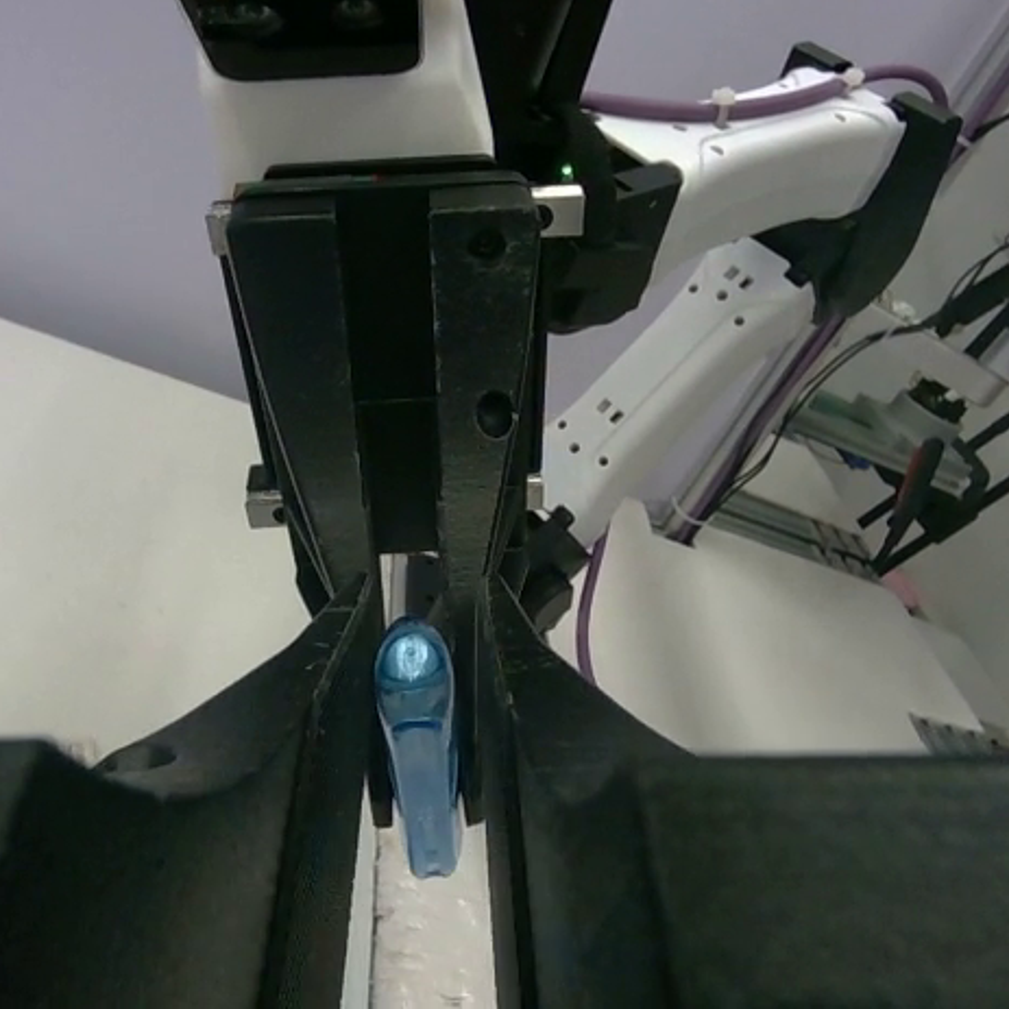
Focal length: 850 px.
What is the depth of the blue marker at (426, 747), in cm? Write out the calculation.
Real size ≈ 1.2 cm
Opposite edges: (388, 749), (454, 747)
Size in pixels = sqrt((454 - 388)^2 + (749 - 747)^2) = 66 px
Distance from the camera = focal length * real size / size in pixels = 850 * 1.2 / 66 = 15.5 cm
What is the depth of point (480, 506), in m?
0.17
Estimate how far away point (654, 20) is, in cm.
63.4
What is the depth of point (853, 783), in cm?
3.3
